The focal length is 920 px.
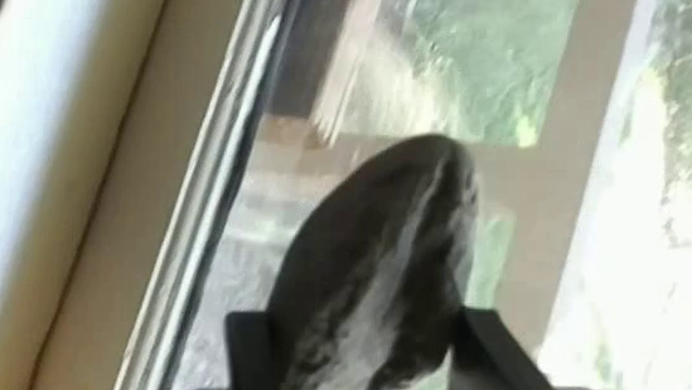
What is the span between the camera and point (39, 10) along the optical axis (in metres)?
0.361

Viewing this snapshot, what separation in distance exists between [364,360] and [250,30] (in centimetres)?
28.3

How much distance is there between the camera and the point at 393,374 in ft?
0.534

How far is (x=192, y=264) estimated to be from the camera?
0.391 metres

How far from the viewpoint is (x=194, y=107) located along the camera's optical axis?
400 millimetres

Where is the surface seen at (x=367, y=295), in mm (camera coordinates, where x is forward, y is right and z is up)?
(151, 3, -16)

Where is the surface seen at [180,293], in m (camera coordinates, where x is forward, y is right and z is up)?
(0.388, -0.070, -0.042)

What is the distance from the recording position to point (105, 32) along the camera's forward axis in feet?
1.288

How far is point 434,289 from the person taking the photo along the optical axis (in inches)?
6.23

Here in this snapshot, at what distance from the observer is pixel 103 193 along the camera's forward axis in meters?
0.406

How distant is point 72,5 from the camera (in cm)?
37.6

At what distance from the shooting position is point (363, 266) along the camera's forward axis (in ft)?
0.487

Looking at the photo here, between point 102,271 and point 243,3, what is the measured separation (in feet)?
0.438

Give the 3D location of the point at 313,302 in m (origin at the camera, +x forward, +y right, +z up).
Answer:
(0.150, -0.005, -0.017)
